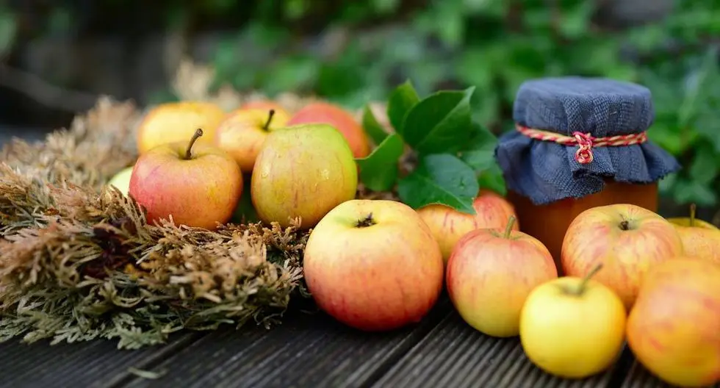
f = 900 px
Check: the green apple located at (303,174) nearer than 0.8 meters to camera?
yep

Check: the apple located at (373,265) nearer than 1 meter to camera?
yep

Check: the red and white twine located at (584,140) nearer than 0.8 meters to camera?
yep

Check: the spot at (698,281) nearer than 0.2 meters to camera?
nope

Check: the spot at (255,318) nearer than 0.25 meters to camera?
nope

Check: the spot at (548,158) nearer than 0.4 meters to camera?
nope

